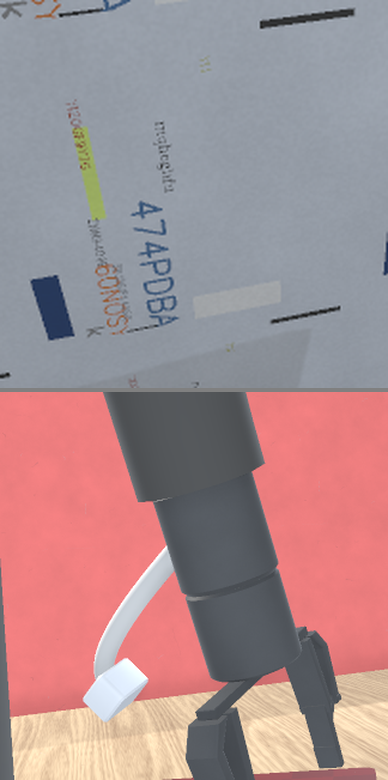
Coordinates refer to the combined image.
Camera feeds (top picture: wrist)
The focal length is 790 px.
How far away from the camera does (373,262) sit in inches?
5.39

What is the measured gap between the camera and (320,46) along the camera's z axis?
0.355 feet

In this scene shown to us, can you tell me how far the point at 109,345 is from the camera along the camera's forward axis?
13.8 cm

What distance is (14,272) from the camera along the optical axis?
0.409ft

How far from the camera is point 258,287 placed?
0.14 metres

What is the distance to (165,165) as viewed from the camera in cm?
11.7
